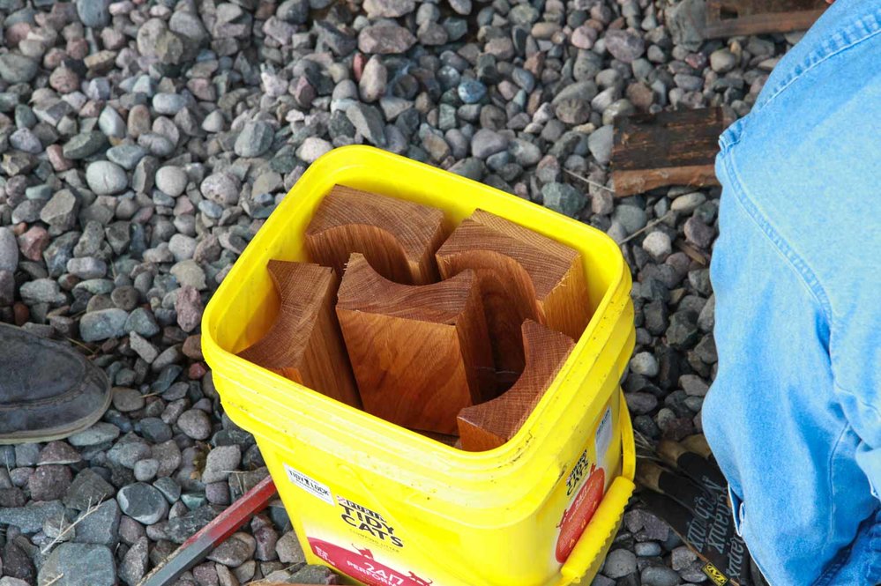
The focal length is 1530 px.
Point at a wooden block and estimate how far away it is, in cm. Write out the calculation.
Pixel: (416, 345)
Endpoints: (349, 261), (462, 407)
Apparent span = sqrt((462 - 349)^2 + (407 - 261)^2) = 185 px
Real span ≈ 14.3 cm
Depth = focal length * real span / apparent span = 1530 * 14.3 / 185 = 118.3 cm
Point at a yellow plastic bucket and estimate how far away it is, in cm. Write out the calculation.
Pixel: (414, 474)
Endpoints: (241, 259), (601, 559)
Apparent span = sqrt((601 - 241)^2 + (559 - 259)^2) = 469 px
Real span ≈ 35.2 cm
Depth = focal length * real span / apparent span = 1530 * 35.2 / 469 = 114.8 cm
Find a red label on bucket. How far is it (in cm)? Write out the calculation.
Pixel: (579, 514)
Endpoints: (556, 560), (601, 468)
Apparent span = sqrt((601 - 556)^2 + (560 - 468)^2) = 102 px
Real span ≈ 8.1 cm
Depth = focal length * real span / apparent span = 1530 * 8.1 / 102 = 121.5 cm
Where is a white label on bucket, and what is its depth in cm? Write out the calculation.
Pixel: (603, 436)
Endpoints: (600, 463), (608, 407)
Apparent span = sqrt((608 - 600)^2 + (463 - 407)^2) = 57 px
Real span ≈ 4.5 cm
Depth = focal length * real span / apparent span = 1530 * 4.5 / 57 = 120.8 cm
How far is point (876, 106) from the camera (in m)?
0.884
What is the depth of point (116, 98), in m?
1.722
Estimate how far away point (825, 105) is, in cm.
90.3
